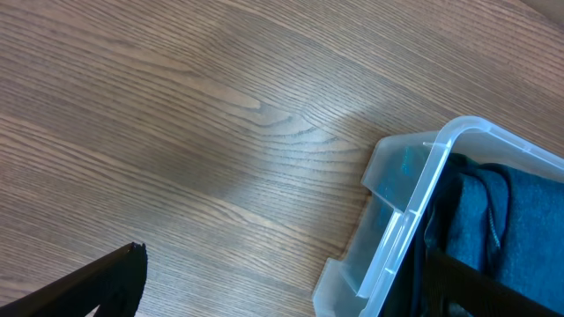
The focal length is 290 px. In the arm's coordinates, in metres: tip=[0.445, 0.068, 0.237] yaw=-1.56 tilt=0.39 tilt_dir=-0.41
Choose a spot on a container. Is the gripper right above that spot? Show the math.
Container: at (363, 283)
Going straight down, the gripper lands at: (248, 168)
Error right in the picture: about 0.091 m
Error up in the picture: about -0.085 m
Picture right, in the arm's axes = (cos(yaw), sin(yaw)) = (cos(-1.56), sin(-1.56)) = (0.011, -1.000)
Picture up, in the arm's axes = (-sin(yaw), cos(yaw)) = (1.000, 0.011)
Move = error right * picture right + error up * picture up = 0.091 * (0.011, -1.000) + (-0.085) * (1.000, 0.011) = (-0.084, -0.092) m
New position = tip + move = (0.445, 0.068) + (-0.084, -0.092) = (0.361, -0.024) m
Length of the move = sqrt((-0.084)^2 + (-0.092)^2) = 0.125 m
Lined up (within 0.02 m)? 0.125 >= 0.02, so no
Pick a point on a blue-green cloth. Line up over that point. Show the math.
Blue-green cloth: at (496, 207)
Going straight down, the gripper lands at: (248, 168)
Error right in the picture: about 0.198 m
Error up in the picture: about -0.018 m
Picture right, in the arm's axes = (cos(yaw), sin(yaw)) = (cos(-1.56), sin(-1.56)) = (0.011, -1.000)
Picture up, in the arm's axes = (-sin(yaw), cos(yaw)) = (1.000, 0.011)
Move = error right * picture right + error up * picture up = 0.198 * (0.011, -1.000) + (-0.018) * (1.000, 0.011) = (-0.016, -0.198) m
New position = tip + move = (0.445, 0.068) + (-0.016, -0.198) = (0.429, -0.130) m
Length of the move = sqrt((-0.016)^2 + (-0.198)^2) = 0.199 m
Lined up before moving (within 0.02 m)? 0.199 >= 0.02, so no
